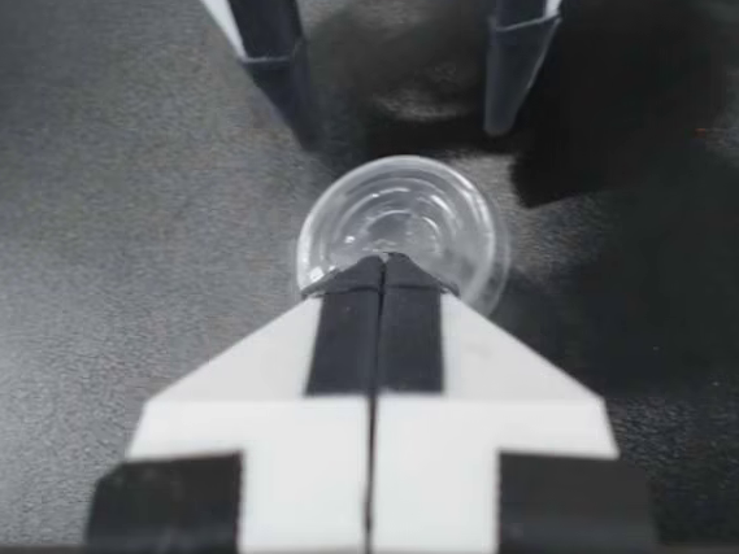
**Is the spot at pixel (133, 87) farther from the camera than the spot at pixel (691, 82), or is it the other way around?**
The spot at pixel (133, 87).

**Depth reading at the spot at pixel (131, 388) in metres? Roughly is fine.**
~0.23 metres.

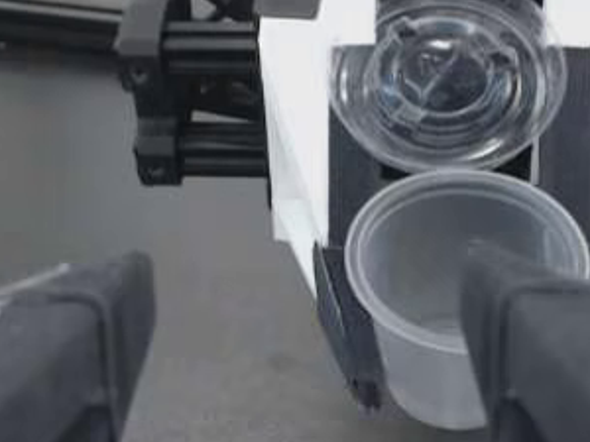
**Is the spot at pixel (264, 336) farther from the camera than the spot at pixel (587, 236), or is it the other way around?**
The spot at pixel (264, 336).

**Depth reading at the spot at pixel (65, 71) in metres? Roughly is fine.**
~0.65 metres.

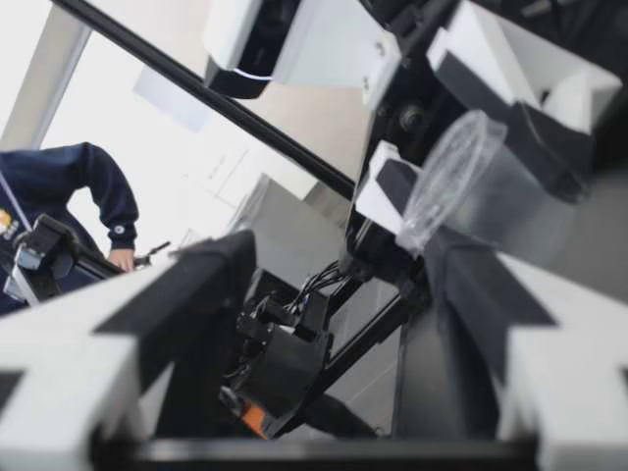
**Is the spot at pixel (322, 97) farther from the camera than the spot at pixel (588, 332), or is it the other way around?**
The spot at pixel (322, 97).

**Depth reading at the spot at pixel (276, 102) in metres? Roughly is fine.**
~3.28 metres.

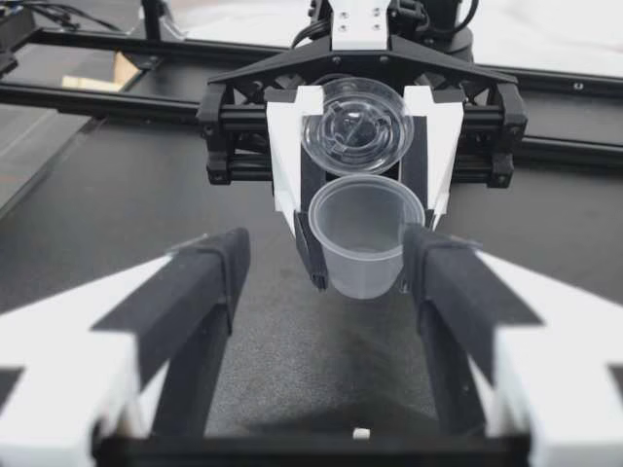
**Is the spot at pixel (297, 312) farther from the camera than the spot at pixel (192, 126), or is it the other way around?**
The spot at pixel (192, 126).

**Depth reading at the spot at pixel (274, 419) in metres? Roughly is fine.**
~0.37 metres.

